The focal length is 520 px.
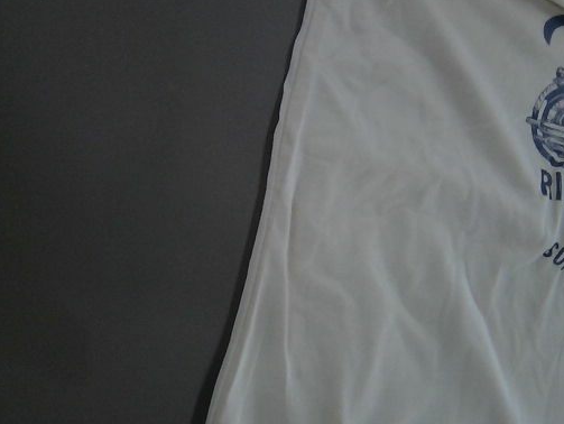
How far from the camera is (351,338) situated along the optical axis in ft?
0.773

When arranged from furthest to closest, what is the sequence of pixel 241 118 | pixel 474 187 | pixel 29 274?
pixel 474 187, pixel 241 118, pixel 29 274

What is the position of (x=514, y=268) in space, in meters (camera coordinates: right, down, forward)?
(0.117, 0.028, 0.257)

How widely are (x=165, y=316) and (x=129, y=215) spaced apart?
0.044 meters

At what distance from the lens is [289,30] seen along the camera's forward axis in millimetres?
244

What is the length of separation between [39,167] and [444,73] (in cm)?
19.2

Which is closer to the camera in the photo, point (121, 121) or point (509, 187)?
point (121, 121)

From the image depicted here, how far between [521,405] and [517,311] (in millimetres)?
45

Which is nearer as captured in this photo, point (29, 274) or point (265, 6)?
point (29, 274)

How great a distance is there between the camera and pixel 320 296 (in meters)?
0.236

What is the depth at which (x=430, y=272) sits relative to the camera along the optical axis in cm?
24.4

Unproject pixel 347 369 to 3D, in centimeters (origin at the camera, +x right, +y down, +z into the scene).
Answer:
(2.9, 7.1, 23.3)

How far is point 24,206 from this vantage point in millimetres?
206

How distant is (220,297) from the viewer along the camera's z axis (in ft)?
0.735

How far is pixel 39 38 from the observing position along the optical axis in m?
0.214

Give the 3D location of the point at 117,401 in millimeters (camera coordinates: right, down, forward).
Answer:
(-66, 76, 209)

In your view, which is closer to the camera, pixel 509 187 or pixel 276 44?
pixel 276 44

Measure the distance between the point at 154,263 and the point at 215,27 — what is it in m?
0.106

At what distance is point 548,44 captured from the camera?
283 mm

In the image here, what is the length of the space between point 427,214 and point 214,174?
0.103 metres

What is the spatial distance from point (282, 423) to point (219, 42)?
0.558ft

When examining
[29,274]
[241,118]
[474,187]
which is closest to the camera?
[29,274]

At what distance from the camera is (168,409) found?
21.4cm
